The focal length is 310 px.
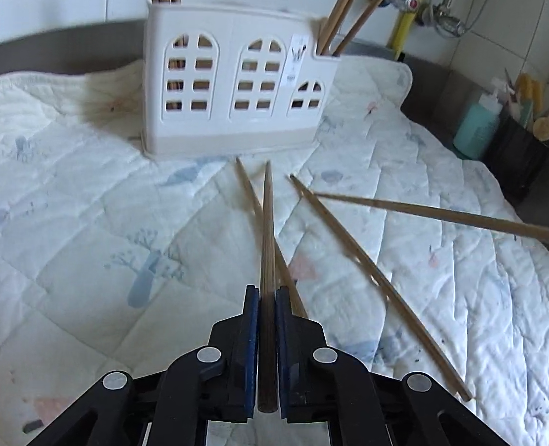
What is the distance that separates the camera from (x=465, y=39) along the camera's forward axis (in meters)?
0.476

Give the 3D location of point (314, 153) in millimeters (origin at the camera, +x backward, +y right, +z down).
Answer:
(-326, 44, -76)

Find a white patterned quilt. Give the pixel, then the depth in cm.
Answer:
(19, 220), 17.7 cm

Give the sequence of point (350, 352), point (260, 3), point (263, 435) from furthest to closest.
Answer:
1. point (260, 3)
2. point (350, 352)
3. point (263, 435)

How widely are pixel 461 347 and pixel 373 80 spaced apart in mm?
418

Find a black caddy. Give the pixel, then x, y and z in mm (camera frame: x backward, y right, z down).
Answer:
[514, 155], at (-397, 416, -114)

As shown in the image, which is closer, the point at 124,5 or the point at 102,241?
the point at 102,241

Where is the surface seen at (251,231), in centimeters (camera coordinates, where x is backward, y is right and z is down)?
(-22.4, -1.7, 0.6)

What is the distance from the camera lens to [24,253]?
0.526 ft

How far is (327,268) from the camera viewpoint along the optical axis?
0.699 feet

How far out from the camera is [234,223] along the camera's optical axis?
22.7 centimetres

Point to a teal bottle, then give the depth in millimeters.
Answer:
[477, 128], 439 millimeters

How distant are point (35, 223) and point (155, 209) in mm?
100

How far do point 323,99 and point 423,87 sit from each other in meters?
0.349

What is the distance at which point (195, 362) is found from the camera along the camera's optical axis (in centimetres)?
7.6

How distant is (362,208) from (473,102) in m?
0.468

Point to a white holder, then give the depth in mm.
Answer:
[237, 86], 246 mm

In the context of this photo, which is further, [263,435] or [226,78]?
[226,78]

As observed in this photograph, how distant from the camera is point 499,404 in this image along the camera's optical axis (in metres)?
0.146

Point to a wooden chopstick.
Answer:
(268, 234)

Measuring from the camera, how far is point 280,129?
0.999ft

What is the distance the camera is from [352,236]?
236 millimetres
